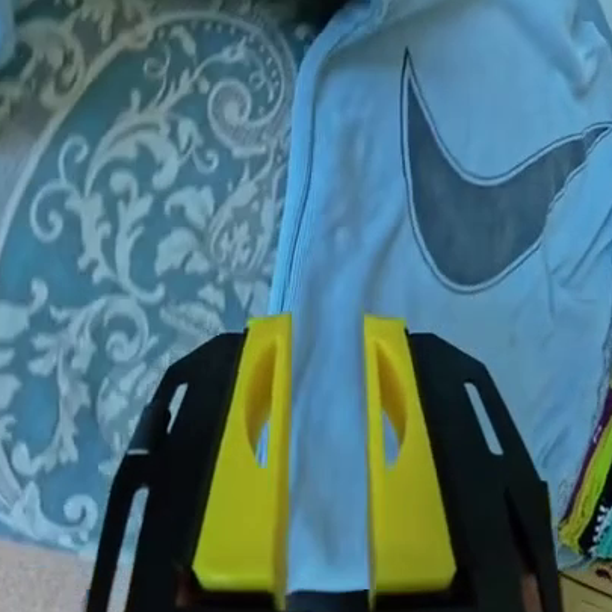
The camera depth at pixel <153, 154> is 245 millimeters.
The real-world distance between pixel <168, 219> and pixel <399, 248> is approximately 205 millimeters.
Between pixel <123, 136> and pixel <399, 248>, the one lying at greater depth is pixel <399, 248>.
Measured point to point, pixel <153, 154> and pixel <361, 166> are 168 millimeters apart.
The estimated depth of pixel <200, 73> from the camera is 255 millimeters.
Between pixel <361, 166> and pixel <168, 219>, the object deeper in the scene is pixel <361, 166>.
The image puts pixel <259, 148> at a depth of 287 millimeters.
